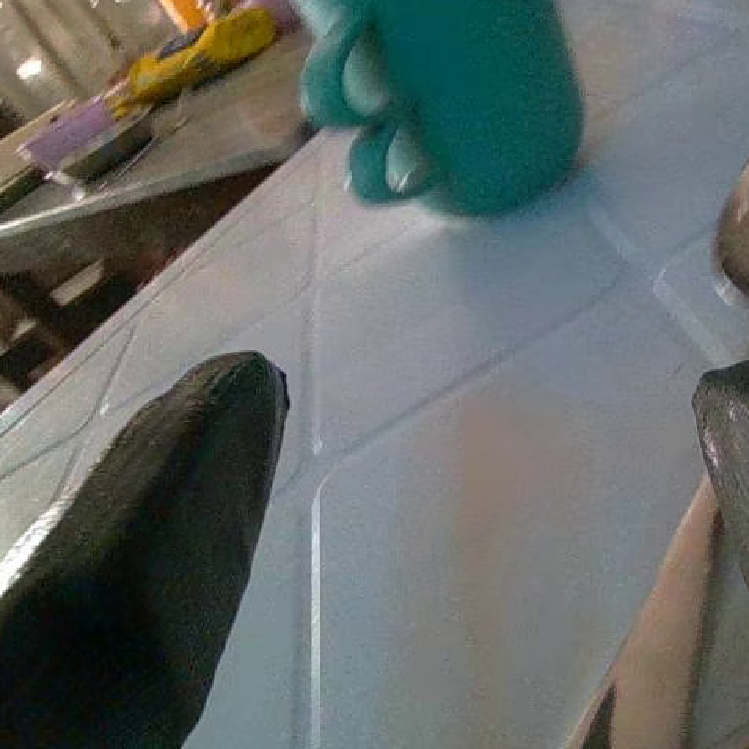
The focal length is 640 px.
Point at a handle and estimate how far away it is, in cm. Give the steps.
Location: (327, 105)
Opposite edges: (329, 28), (344, 124)
Size in pixels = √((344 − 329)² + (124 − 28)²) = 97 px
Real size ≈ 2.7 cm
Distance from the camera = focal length × real size ÷ size in pixels = 640 × 2.7 ÷ 97 = 17.8 cm
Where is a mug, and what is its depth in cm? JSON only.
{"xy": [459, 85], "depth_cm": 18.6}
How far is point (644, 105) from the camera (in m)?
0.26
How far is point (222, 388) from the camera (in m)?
0.08
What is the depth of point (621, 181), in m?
0.23
